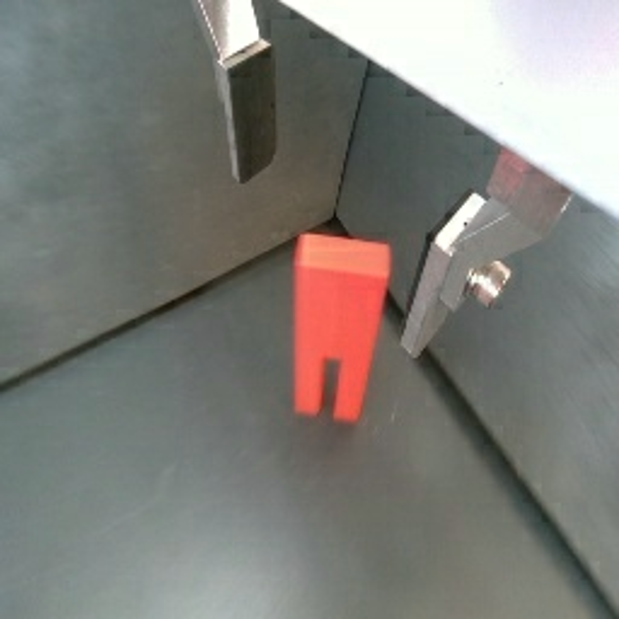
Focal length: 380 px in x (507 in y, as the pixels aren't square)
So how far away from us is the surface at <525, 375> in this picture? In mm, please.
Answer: 217 millimeters
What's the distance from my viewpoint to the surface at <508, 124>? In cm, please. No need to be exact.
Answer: 7 centimeters
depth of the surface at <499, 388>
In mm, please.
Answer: 224 millimeters
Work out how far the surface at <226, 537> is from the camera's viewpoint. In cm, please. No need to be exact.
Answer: 21 centimeters
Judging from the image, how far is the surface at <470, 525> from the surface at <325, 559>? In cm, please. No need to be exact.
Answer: 8 centimeters
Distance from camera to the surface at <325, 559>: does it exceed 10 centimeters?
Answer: yes
